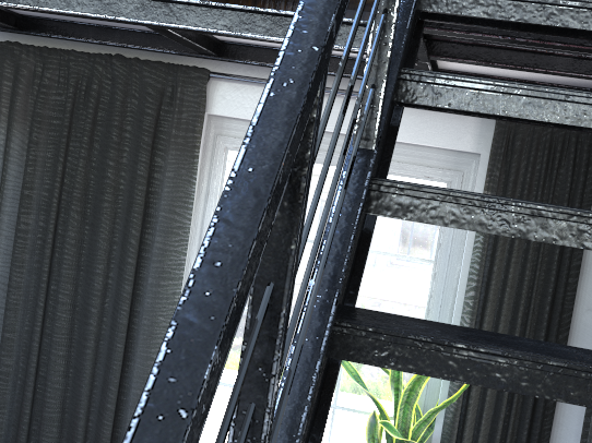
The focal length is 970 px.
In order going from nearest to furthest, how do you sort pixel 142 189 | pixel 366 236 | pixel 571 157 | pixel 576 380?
1. pixel 576 380
2. pixel 366 236
3. pixel 571 157
4. pixel 142 189

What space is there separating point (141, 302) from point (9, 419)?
80 cm

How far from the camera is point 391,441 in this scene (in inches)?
154

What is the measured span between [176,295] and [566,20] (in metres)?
2.65

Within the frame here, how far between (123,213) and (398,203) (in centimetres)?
281

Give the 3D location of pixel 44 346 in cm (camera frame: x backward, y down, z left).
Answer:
(-413, 54, 109)

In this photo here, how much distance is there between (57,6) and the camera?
10.4 ft

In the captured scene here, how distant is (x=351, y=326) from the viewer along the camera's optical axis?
118 cm

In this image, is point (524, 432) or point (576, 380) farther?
point (524, 432)

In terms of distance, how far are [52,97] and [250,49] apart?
87cm

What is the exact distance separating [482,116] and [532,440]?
246 cm

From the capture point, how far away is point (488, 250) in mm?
3810

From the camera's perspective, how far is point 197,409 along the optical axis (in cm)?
55

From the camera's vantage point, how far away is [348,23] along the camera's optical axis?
300cm

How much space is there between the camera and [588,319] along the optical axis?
382 cm

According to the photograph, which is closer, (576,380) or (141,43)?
(576,380)

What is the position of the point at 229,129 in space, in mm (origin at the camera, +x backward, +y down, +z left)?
(-4166, -397, 286)

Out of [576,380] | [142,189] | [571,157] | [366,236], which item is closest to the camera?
[576,380]

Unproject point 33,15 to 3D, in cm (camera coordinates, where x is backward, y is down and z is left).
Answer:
(-408, -87, 112)

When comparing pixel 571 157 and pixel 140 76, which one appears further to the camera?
pixel 140 76

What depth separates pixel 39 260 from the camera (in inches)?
162

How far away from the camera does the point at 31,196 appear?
407cm

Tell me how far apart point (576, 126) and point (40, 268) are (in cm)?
305
